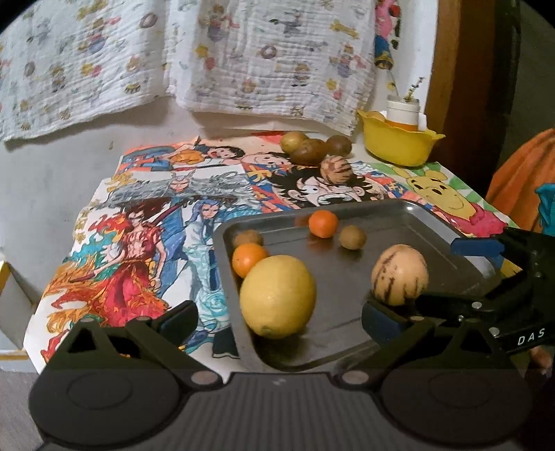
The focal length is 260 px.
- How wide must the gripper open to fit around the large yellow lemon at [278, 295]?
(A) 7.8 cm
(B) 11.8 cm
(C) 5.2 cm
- C
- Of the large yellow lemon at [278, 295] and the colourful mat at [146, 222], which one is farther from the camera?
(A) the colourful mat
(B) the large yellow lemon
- A
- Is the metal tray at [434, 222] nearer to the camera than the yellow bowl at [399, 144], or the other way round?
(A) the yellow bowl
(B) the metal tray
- B
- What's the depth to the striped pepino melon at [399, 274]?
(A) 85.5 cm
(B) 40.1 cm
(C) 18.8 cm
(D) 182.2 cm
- C
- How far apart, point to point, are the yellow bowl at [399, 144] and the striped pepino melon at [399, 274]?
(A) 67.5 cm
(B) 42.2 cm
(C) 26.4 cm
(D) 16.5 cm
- B
